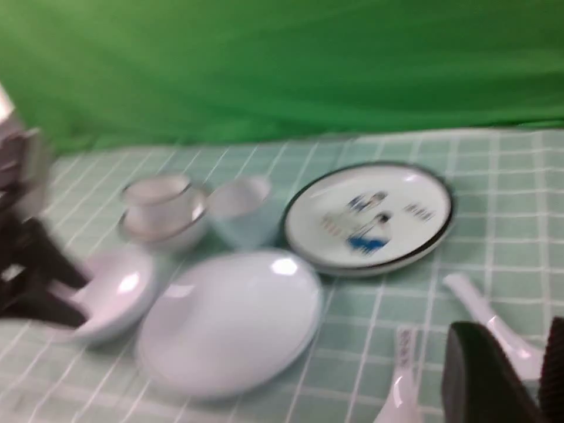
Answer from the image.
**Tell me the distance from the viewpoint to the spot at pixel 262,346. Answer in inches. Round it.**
That's 19 inches.

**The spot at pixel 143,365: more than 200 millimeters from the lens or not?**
yes

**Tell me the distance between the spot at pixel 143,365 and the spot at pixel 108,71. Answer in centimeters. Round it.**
About 52 centimeters.

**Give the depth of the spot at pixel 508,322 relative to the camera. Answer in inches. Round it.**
The spot at pixel 508,322 sits about 17 inches away.

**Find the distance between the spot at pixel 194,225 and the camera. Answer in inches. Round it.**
The camera is 23 inches from the spot at pixel 194,225.

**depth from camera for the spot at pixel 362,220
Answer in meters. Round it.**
Its depth is about 0.59 meters.

